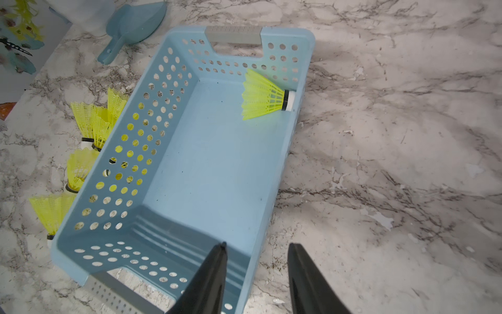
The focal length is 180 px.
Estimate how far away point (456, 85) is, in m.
0.22
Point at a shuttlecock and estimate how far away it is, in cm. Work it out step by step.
Location: (79, 164)
Endpoints: (66, 189), (87, 148)
Span in the image = sqrt((87 - 66)^2 + (189 - 148)^2) = 46 px
Actual span ≈ 7.1 cm
Distance from the camera = focal length * actual span / span in the image = 180 * 7.1 / 46 = 27.8 cm
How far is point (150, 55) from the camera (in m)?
0.38
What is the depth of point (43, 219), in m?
0.25
